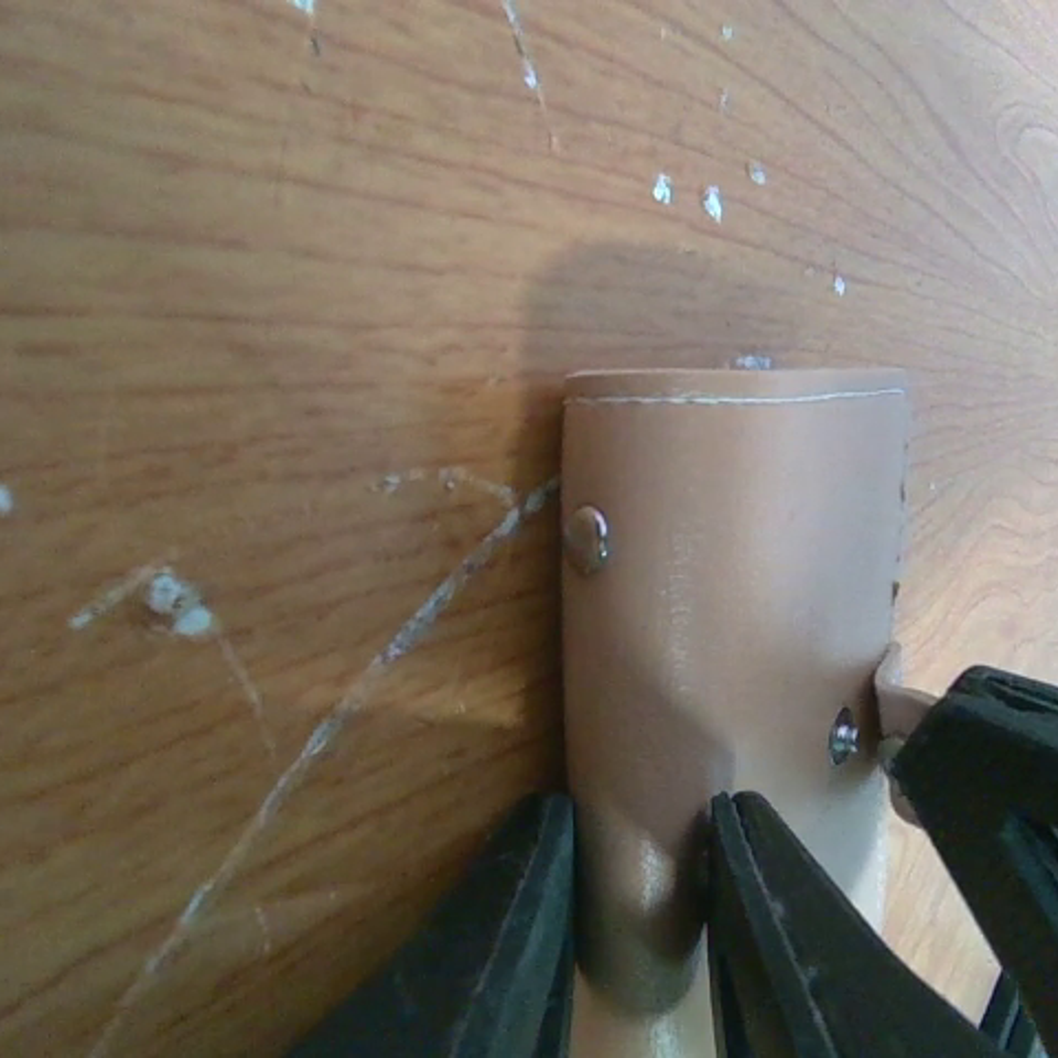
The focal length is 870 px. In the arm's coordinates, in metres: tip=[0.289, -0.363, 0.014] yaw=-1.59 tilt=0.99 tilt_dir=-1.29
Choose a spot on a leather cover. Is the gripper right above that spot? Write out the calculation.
Leather cover: at (730, 627)
Where the gripper would land: (635, 847)
Gap right in the image ≈ 0.004 m
Gap up in the image ≈ 0.026 m
Image right, in the arm's axes = (cos(yaw), sin(yaw)) = (cos(-1.59), sin(-1.59)) = (-0.019, -1.000)
Image up, in the arm's axes = (-sin(yaw), cos(yaw)) = (1.000, -0.019)
Move = gap right · image right + gap up · image up = 0.004 · (-0.019, -1.000) + 0.026 · (1.000, -0.019) = (0.026, -0.004) m
Target = tip + move = (0.289, -0.363) + (0.026, -0.004) = (0.315, -0.367) m
Distance to move = √(0.026² + (-0.004)²) = 0.026 m
Lined up (within 0.02 m)? 0.026 ≥ 0.02, so no
